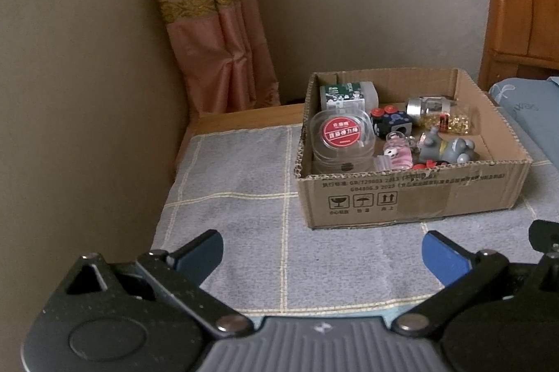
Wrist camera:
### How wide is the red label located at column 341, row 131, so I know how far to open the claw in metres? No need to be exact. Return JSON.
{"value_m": 0.04}

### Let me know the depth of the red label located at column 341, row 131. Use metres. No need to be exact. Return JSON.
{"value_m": 0.35}

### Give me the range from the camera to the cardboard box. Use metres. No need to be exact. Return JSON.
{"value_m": 0.29}

